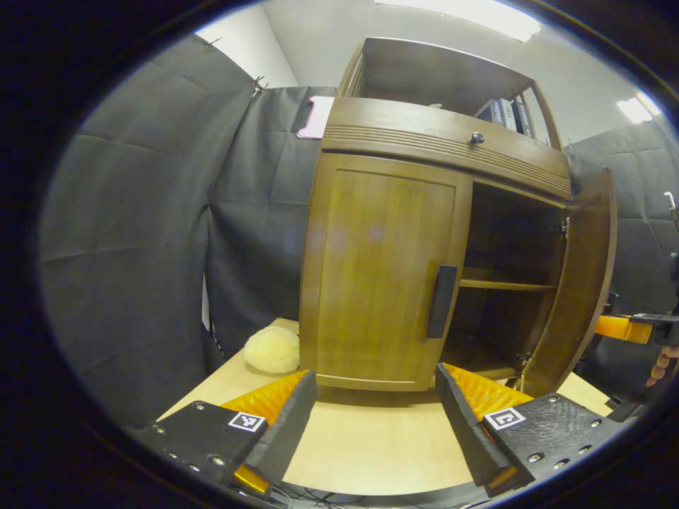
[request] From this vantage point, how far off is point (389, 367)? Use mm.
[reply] 288 millimeters
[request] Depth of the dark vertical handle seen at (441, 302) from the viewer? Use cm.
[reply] 26.0 centimeters
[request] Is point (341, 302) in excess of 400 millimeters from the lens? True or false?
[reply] False
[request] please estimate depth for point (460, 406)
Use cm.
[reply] 6.5 centimeters
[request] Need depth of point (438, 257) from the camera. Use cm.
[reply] 26.5 centimeters
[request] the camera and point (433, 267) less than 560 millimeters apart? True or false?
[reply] True
